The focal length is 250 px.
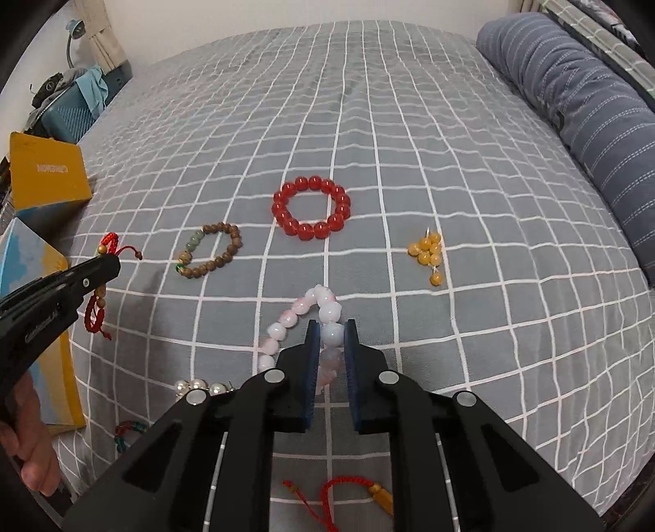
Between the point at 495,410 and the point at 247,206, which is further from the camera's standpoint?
the point at 247,206

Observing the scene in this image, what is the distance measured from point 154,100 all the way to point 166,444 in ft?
2.857

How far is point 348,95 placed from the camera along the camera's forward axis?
36.3 cm

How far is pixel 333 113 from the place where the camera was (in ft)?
1.070

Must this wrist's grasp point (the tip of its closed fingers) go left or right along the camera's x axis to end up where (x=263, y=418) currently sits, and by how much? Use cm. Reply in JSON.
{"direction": "left", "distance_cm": 2.0}

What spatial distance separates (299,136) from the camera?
29.4cm

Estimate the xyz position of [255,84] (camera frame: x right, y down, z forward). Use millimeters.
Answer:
(-173, -398, 424)

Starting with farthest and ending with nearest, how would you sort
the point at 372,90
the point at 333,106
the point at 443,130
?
the point at 372,90, the point at 333,106, the point at 443,130

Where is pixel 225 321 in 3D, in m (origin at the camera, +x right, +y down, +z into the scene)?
(-0.081, 0.040, 0.172)

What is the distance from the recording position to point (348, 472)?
4.79 inches

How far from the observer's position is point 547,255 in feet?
0.605

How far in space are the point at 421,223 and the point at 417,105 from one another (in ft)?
0.902

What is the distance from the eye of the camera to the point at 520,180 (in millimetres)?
242

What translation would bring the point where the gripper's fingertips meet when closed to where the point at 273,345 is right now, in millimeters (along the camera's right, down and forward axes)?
(-42, 17, 33)

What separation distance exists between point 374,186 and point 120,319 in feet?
0.925

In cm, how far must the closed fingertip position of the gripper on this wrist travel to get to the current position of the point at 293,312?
4.9

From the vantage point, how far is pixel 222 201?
9.37 inches

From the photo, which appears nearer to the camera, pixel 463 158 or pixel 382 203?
pixel 382 203

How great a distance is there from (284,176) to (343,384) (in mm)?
207

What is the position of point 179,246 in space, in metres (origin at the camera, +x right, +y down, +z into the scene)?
(-0.149, -0.019, 0.209)

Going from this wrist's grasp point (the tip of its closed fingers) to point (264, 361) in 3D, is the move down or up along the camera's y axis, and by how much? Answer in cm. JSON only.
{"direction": "down", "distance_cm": 2.7}

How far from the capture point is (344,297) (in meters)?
0.180

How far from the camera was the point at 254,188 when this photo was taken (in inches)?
9.64

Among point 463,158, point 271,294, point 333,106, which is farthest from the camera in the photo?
point 333,106

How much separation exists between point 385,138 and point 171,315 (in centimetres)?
30.6

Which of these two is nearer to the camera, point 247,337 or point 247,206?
point 247,337

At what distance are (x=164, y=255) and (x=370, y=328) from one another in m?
0.201
